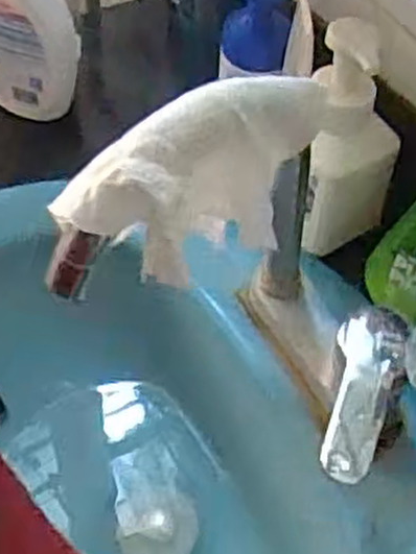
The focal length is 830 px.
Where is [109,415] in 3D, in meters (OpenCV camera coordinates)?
(-0.077, 0.106, 0.662)

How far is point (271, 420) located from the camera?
0.603 m

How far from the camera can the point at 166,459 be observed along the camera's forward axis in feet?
2.150

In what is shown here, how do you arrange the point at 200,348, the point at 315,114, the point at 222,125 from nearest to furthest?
the point at 222,125, the point at 315,114, the point at 200,348

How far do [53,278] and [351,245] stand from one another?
0.314m

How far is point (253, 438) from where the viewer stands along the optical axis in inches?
24.35

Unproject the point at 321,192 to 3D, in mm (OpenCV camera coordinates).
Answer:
(79, -60, 582)

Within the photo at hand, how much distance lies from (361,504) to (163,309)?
19.3 cm

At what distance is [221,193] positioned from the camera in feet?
1.385

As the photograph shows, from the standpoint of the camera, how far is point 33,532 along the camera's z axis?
0.979 ft

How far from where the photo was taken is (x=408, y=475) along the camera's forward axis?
1.721ft

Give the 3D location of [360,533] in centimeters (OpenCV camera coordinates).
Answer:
(9.2, 15.5, 52.8)

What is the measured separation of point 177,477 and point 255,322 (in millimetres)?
151

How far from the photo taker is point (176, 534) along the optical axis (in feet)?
2.144

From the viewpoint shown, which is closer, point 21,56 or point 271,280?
point 271,280

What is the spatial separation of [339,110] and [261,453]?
0.252 m

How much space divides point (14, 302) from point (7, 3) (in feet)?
0.757

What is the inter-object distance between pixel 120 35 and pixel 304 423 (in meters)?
0.443

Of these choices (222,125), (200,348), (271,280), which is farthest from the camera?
(200,348)

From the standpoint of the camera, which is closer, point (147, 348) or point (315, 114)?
point (315, 114)

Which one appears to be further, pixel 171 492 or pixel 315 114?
pixel 171 492

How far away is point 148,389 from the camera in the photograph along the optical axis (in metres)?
0.652

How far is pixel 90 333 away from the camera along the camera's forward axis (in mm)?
651
